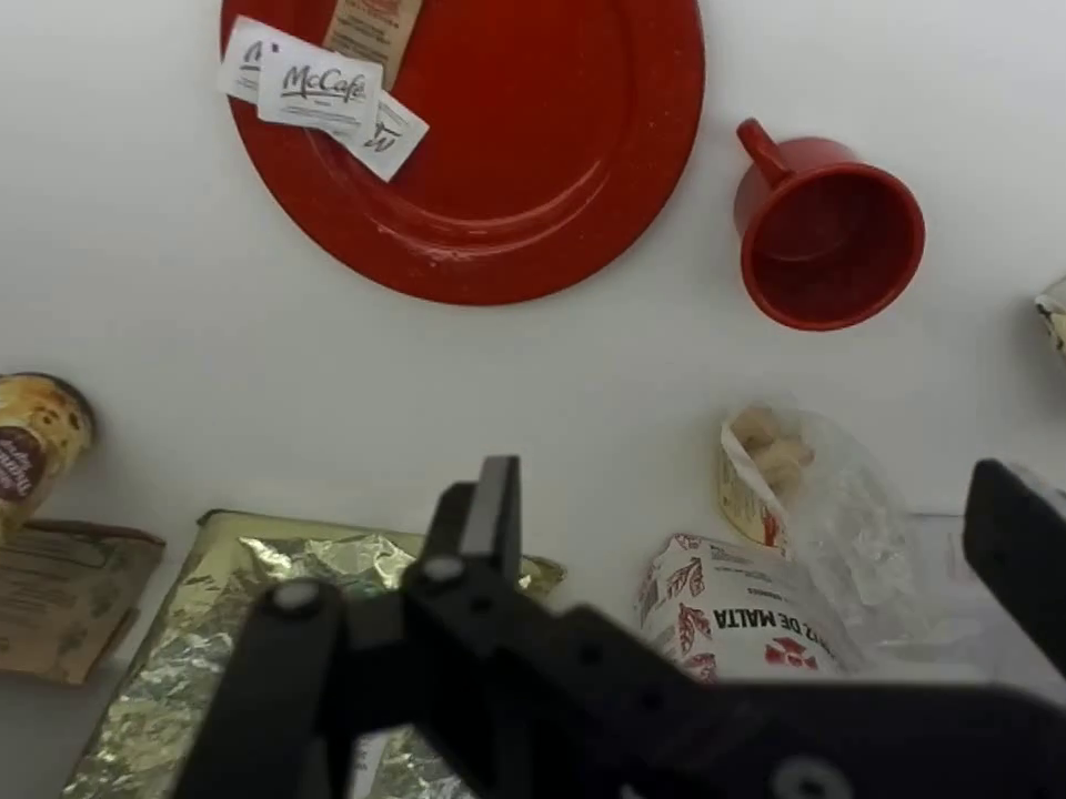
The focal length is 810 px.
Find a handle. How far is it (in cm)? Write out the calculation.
Pixel: (760, 148)
Endpoints: (743, 122), (783, 181)
Span in pixels = √((783 - 743)² + (181 - 122)²) = 71 px
Real span ≈ 3.7 cm
Depth = focal length · real span / span in pixels = 810 · 3.7 / 71 = 42.2 cm
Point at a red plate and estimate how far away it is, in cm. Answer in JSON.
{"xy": [553, 84], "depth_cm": 45.2}
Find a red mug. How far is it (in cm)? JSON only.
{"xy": [830, 223], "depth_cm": 49.1}
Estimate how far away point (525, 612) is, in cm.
10.3
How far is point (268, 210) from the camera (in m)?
0.50
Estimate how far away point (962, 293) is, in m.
0.51
